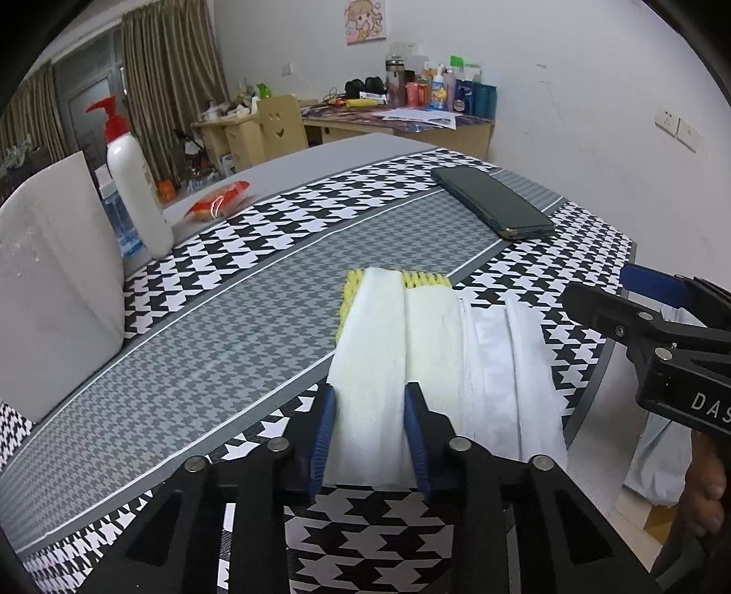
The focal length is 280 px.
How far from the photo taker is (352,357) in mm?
133

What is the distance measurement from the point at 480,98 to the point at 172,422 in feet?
3.925

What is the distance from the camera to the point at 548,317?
17.0 centimetres

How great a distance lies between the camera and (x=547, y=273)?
0.661 feet

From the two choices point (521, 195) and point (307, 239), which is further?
point (521, 195)

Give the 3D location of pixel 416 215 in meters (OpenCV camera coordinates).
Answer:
(0.047, -0.100, 0.259)

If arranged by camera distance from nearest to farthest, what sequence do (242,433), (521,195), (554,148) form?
(242,433)
(521,195)
(554,148)

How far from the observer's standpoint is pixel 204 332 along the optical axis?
0.570 feet

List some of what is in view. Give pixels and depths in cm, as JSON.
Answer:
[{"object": "phone", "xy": [491, 201], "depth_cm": 25.5}, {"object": "white folded cloth", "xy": [379, 366], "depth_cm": 12.9}, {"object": "houndstooth table", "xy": [229, 329], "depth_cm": 17.5}]

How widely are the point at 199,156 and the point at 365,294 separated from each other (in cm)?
304.1

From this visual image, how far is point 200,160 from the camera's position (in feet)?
7.004

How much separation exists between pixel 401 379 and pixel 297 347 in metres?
0.070

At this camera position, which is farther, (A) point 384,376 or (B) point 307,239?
(B) point 307,239

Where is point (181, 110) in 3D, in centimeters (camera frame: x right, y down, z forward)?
(-218.1, -242.9, 204.5)

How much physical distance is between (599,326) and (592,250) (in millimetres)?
212

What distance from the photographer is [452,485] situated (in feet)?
0.212

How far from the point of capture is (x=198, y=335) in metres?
0.172

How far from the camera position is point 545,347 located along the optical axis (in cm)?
15.1
